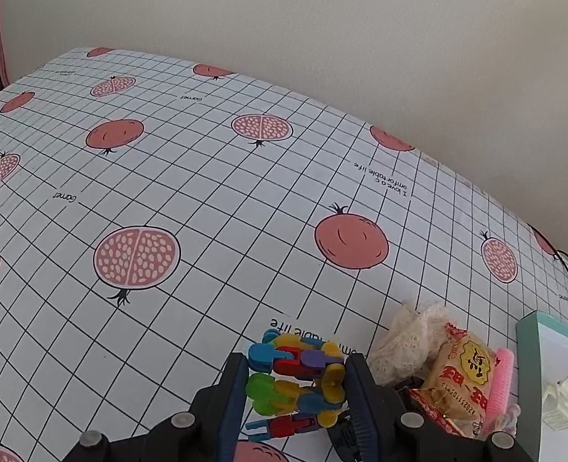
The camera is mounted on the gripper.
colourful clip toy visible?
yes
Which of pixel 450,409 and pixel 216,341 is at the greater distance from the camera? Tell me briefly.
Pixel 216,341.
What's the straight distance from pixel 196,254 over to pixel 394,412 in centimetres? Tell me briefly.
About 19.3cm.
